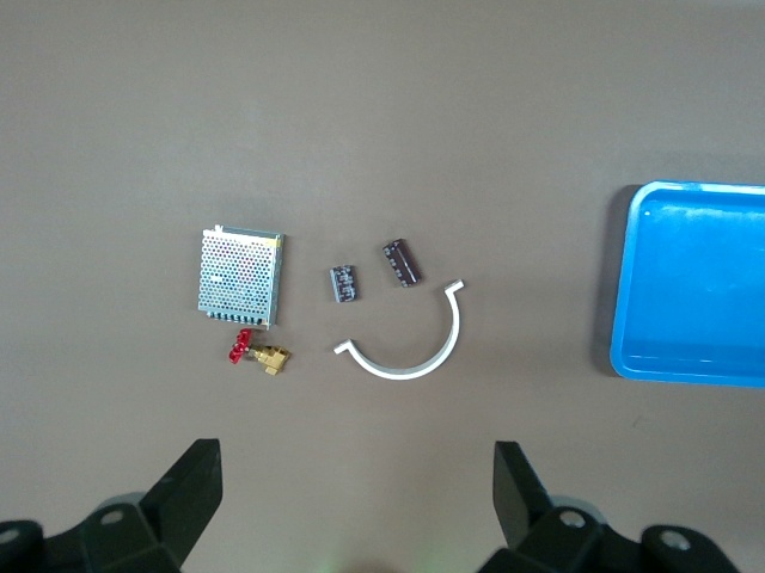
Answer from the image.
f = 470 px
Set the gripper width for the perforated metal box near (240, 257): how wide is it?
A) 0.274 m B) 0.105 m C) 0.065 m D) 0.170 m

B

The white curved clip near (412, 373) is how far from the camera?
A) 1.224 m B) 0.639 m C) 2.345 m D) 0.334 m

B

Depth reading at the tray near (689, 321)?
A) 1.511 m B) 0.632 m C) 0.977 m D) 0.409 m

B

Next, the distance between the perforated metal box near (240, 257) and the tray near (689, 321).
A) 1.311 m B) 0.615 m

B

Checking: how far is the perforated metal box near (240, 257) from my camera right now?
A) 1.069 m B) 0.612 m

B

